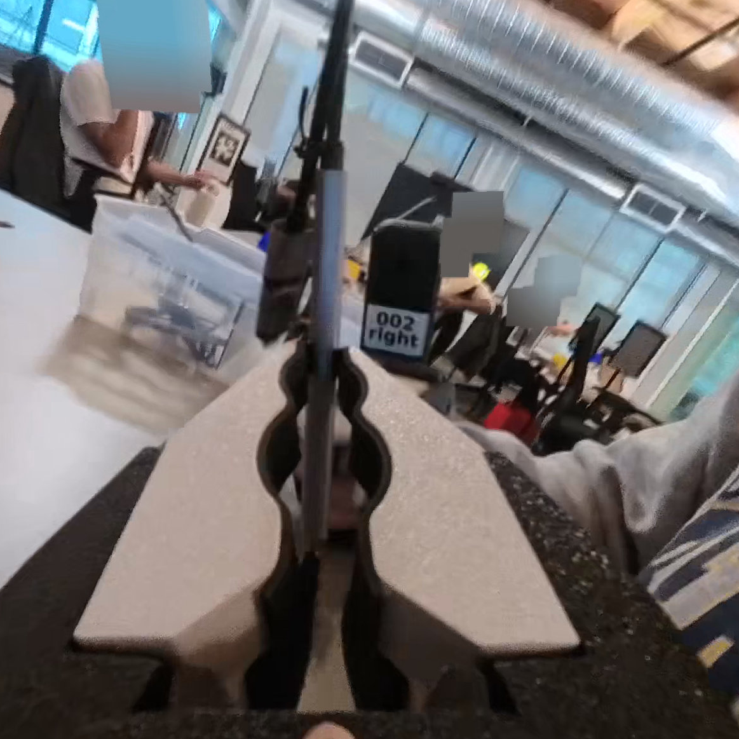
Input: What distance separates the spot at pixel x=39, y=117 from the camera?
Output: approx. 196 cm
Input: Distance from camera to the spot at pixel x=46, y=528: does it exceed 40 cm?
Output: no
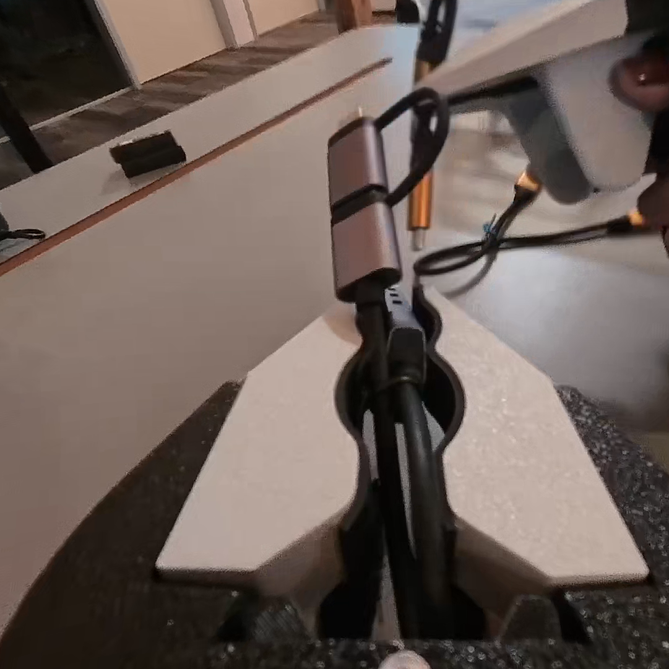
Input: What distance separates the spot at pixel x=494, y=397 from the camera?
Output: approx. 9 cm
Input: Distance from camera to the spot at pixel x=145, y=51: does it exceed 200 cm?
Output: yes
